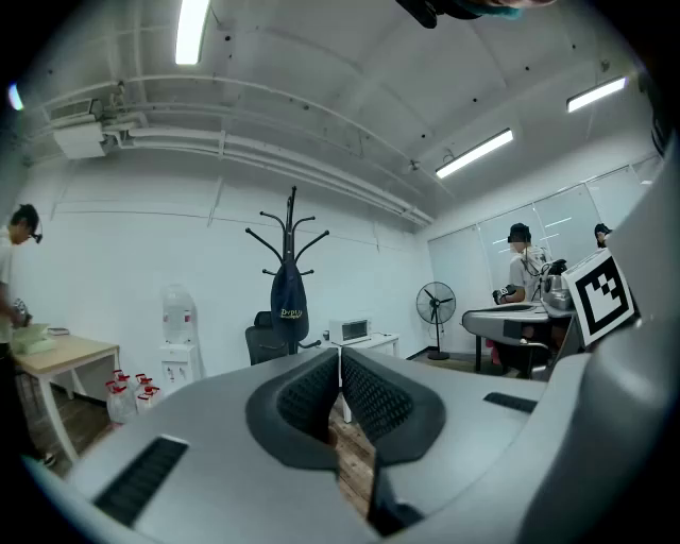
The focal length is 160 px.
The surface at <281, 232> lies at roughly 197 cm from the camera.
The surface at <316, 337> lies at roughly 193 cm from the camera.
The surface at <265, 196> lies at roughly 194 cm from the camera.
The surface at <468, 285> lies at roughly 265 cm from the camera.
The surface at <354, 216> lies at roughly 271 cm from the camera.
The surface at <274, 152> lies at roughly 148 cm from the camera.
